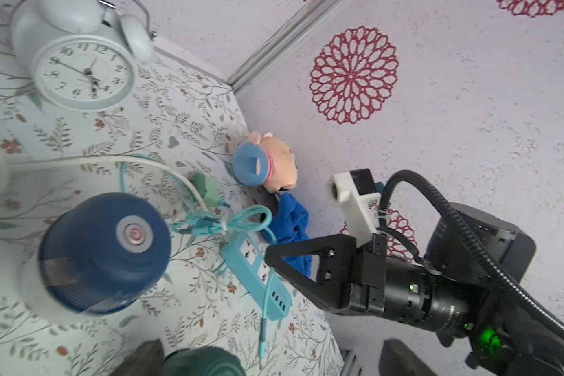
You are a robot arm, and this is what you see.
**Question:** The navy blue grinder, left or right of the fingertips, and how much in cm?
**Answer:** 12.2 cm to the left

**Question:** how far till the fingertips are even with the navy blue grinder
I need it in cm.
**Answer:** About 9.3 cm

